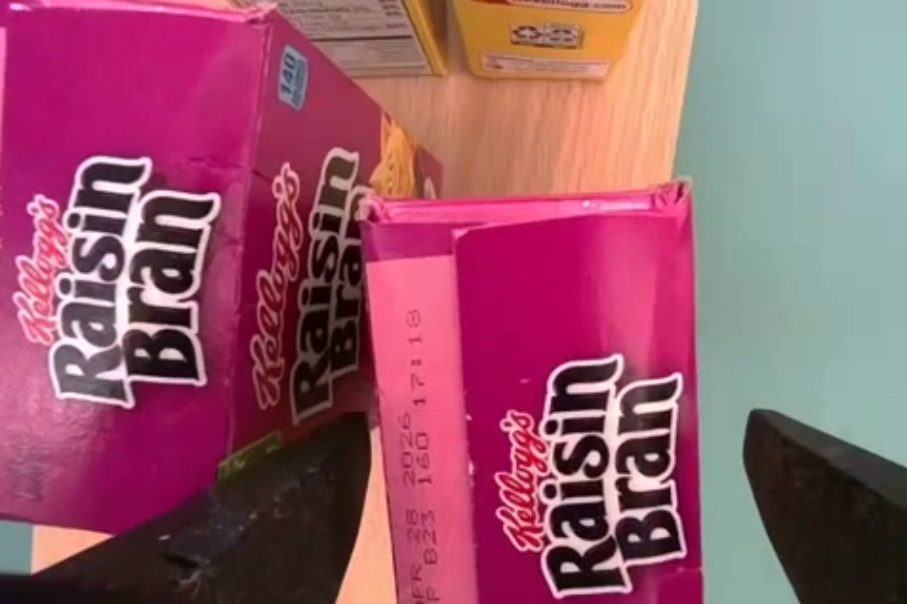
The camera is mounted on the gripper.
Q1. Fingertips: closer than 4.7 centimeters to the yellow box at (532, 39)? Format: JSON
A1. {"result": false}

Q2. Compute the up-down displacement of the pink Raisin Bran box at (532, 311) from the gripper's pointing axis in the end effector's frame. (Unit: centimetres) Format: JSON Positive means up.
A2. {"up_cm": 3.3}

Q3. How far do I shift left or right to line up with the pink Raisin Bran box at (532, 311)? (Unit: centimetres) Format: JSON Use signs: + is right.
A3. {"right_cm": -0.9}

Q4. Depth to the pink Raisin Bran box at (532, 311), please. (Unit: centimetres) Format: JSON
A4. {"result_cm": 7.5}

